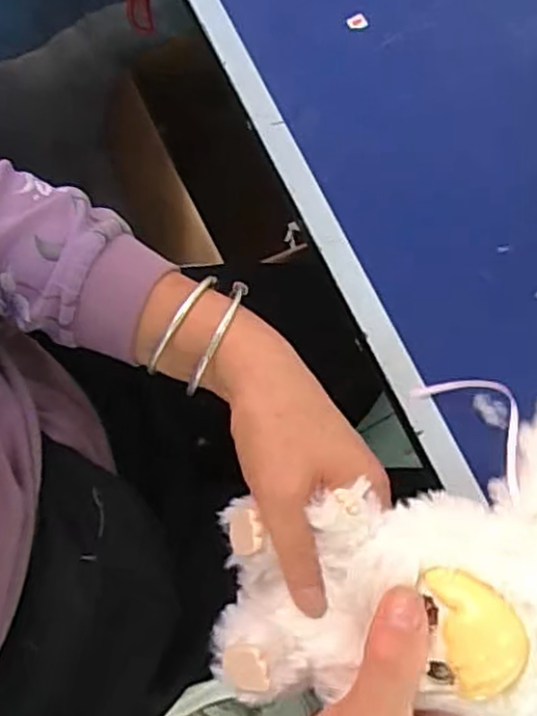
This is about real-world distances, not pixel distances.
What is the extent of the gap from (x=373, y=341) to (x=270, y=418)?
4.69 inches

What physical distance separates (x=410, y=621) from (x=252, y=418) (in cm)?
10.7

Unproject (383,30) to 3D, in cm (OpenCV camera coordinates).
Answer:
(8.0, -22.9, 44.9)

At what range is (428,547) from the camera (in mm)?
303

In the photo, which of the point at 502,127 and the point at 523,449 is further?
the point at 502,127

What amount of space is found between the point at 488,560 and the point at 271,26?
358 millimetres

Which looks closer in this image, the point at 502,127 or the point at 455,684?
the point at 455,684

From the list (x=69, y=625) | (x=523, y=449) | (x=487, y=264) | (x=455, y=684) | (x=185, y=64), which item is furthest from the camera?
(x=185, y=64)

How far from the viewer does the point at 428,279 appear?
0.446 metres

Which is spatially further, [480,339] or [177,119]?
[177,119]

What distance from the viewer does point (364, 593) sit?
305 mm

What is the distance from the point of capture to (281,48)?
444 millimetres

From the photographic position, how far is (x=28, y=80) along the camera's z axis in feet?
2.157

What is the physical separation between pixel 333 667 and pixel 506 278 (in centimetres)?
25.5

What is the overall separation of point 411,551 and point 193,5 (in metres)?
0.375

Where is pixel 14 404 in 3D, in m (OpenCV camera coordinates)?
(-0.154, 0.027, 0.397)

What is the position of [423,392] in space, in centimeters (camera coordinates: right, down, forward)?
(9.2, 1.9, 41.2)

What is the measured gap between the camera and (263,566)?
0.336 m

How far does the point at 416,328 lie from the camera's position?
1.474 feet

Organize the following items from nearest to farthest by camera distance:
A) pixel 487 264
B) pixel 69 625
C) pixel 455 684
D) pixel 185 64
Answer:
pixel 455 684 < pixel 69 625 < pixel 487 264 < pixel 185 64

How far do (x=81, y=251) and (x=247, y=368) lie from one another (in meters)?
0.117

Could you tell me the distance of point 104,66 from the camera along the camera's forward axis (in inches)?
25.49

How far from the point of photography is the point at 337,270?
420mm
